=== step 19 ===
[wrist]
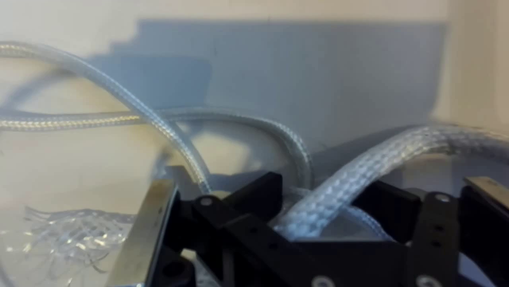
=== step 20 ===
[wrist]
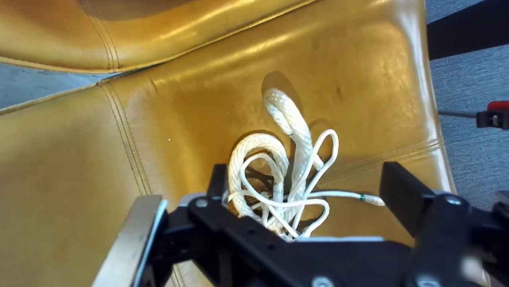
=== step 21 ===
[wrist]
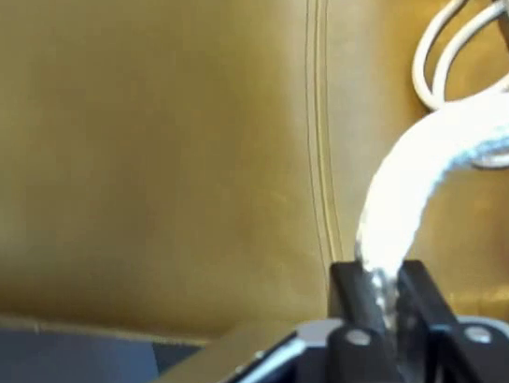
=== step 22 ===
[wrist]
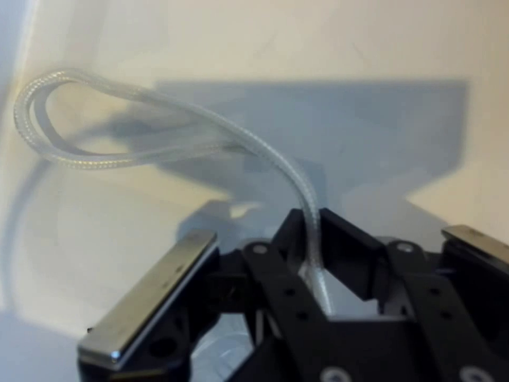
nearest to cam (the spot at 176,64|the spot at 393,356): The spot at 393,356.
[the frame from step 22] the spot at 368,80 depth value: 189 mm.
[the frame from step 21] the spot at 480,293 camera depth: 360 mm.
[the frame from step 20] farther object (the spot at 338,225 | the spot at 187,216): The spot at 338,225.
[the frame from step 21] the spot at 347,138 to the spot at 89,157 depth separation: 148 mm.
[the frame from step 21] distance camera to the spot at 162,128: 275 mm.
